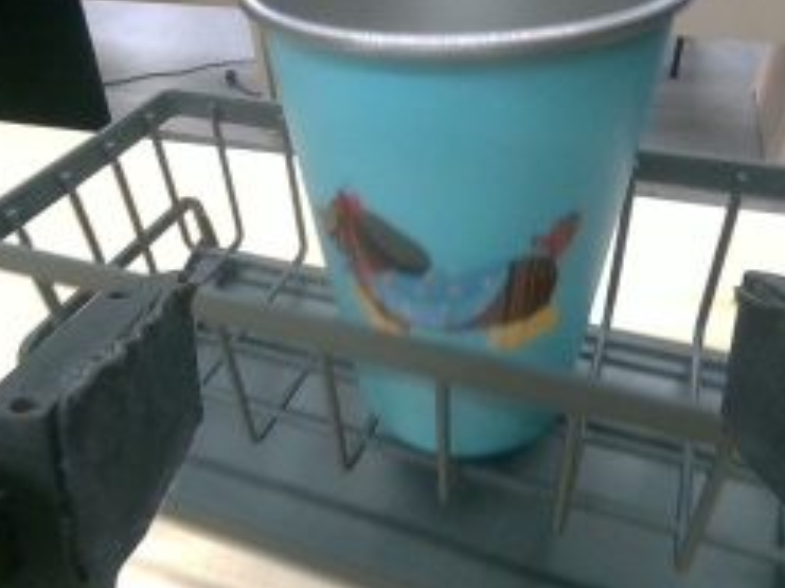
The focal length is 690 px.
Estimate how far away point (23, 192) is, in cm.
18.8
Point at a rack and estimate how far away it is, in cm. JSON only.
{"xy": [614, 532], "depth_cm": 18.5}
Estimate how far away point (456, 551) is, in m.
0.190
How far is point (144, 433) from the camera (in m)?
0.075
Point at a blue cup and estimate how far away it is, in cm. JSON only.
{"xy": [522, 39], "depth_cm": 10.2}
